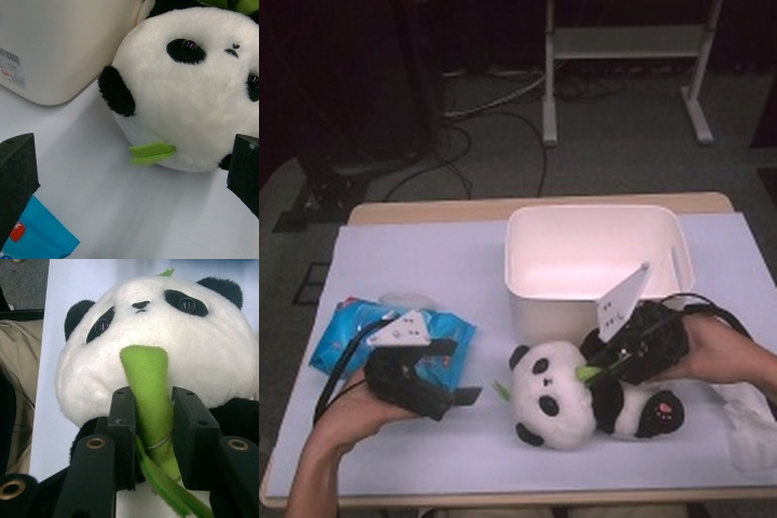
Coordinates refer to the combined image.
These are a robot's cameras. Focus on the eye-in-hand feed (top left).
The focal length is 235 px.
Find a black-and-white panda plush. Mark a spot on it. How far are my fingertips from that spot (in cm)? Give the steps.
Where the fingertips would meet: at (132, 145), depth ~ 11.4 cm
Black-and-white panda plush: at (199, 92), depth ~ 14.4 cm
Ahead = object depth - fingertip depth = 14.4 - 11.4 = 3.0 cm
Right of the fingertips ~ 4.4 cm
Down from the fingertips ~ -3.1 cm
Straight-line distance = sqrt(ahead**2 + right**2 + down**2) = sqrt(3.0**2 + 4.4**2 + (-3.1)**2) = 6.2 cm
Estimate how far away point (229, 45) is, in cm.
14.9
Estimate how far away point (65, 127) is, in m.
0.225
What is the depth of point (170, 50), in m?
0.157
